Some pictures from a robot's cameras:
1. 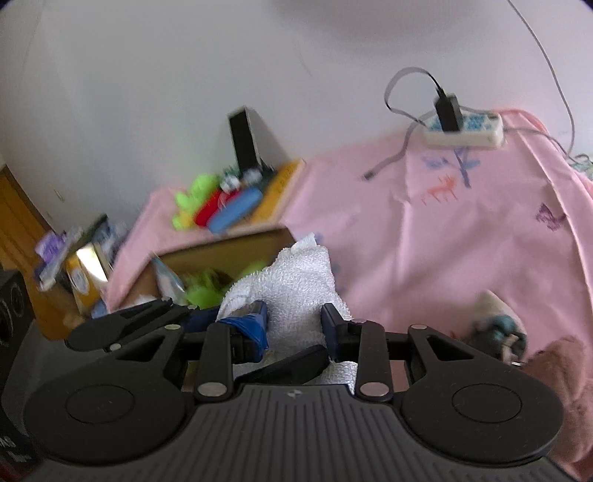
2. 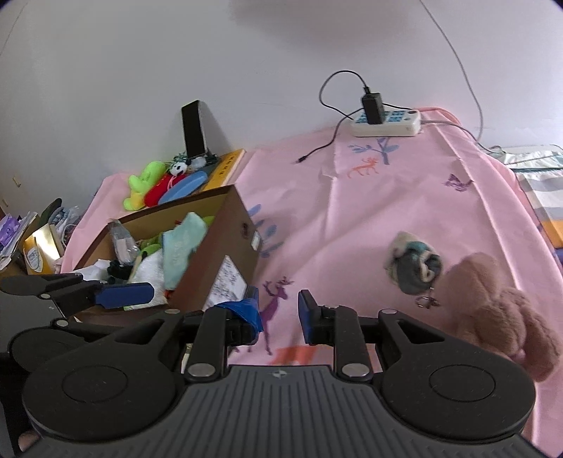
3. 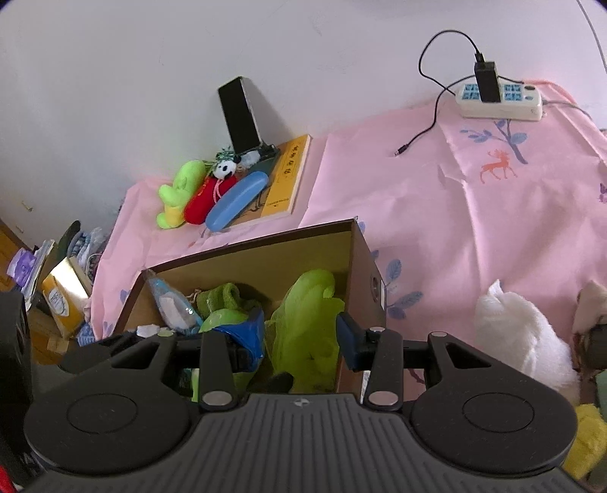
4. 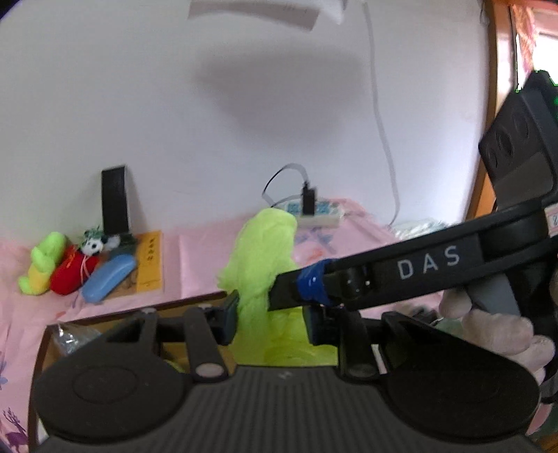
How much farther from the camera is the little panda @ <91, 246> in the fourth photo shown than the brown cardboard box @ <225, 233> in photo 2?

15.7 cm.

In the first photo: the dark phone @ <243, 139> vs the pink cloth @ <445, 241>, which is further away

The dark phone.

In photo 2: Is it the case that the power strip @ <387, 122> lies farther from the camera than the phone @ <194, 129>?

No.

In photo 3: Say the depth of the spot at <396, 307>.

28.0 cm.

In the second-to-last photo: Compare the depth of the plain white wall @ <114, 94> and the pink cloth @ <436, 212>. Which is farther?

The plain white wall.

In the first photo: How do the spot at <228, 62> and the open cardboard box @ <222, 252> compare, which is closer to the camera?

The open cardboard box @ <222, 252>.

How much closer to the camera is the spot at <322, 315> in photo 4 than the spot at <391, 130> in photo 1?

47.1 cm.

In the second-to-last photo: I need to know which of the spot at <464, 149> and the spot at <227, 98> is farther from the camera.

The spot at <227, 98>.

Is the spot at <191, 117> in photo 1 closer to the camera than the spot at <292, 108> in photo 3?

No.

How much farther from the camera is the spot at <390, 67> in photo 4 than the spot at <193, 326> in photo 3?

36.6 cm.

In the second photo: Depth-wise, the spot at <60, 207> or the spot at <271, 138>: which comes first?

The spot at <271, 138>.

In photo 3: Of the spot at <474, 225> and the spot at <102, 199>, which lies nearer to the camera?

The spot at <474, 225>.

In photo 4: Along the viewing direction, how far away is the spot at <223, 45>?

49.6 cm.

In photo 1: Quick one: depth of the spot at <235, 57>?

55.1 cm.

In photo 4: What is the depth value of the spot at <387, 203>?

95.0 cm.

